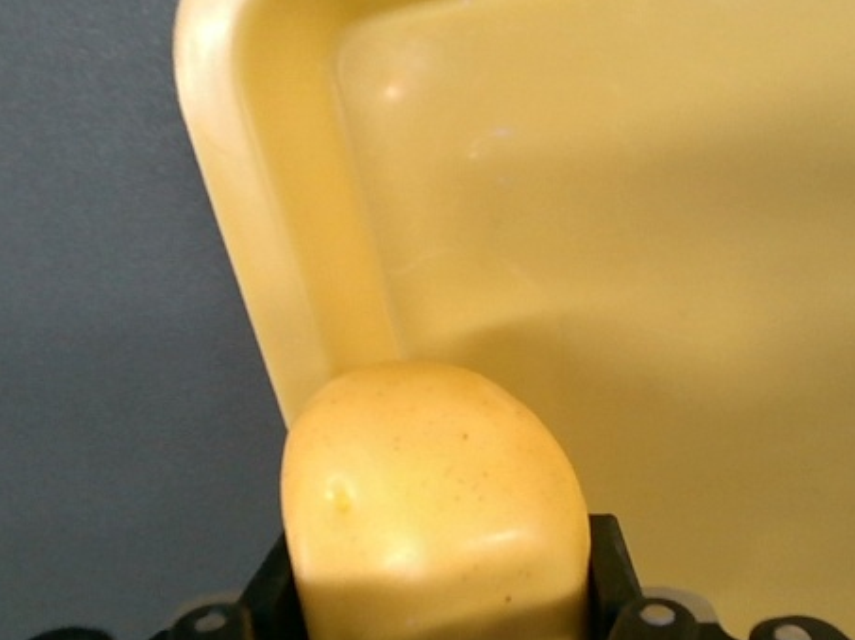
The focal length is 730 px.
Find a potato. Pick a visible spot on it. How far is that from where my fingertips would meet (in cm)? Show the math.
Where the fingertips would meet: pixel (456, 583), depth ≈ 16.4 cm
Potato: pixel (435, 516), depth ≈ 12.5 cm
Forward = object depth − fingertip depth = 12.5 − 16.4 = -3.9 cm
Right of the fingertips ≈ -0.1 cm
Down from the fingertips ≈ -2.6 cm
Distance = √(forward² + right² + down²) = √((-3.9)² + (-0.1)² + (-2.6)²) = 4.7 cm
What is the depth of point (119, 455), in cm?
20.0
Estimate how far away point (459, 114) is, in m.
0.174
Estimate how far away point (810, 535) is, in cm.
20.0
